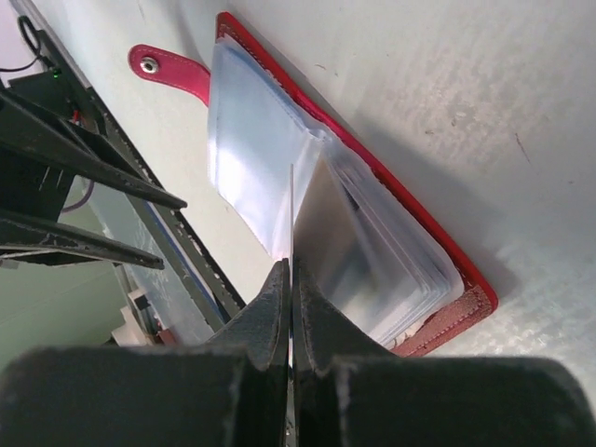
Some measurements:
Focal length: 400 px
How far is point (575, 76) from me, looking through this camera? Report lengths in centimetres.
8.3 centimetres
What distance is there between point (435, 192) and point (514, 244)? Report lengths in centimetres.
2.7 centimetres
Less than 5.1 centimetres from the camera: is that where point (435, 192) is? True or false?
false
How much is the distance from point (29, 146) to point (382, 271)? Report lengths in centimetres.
14.2 centimetres
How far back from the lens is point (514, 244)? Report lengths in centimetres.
11.1 centimetres
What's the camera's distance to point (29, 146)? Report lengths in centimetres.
15.4 centimetres
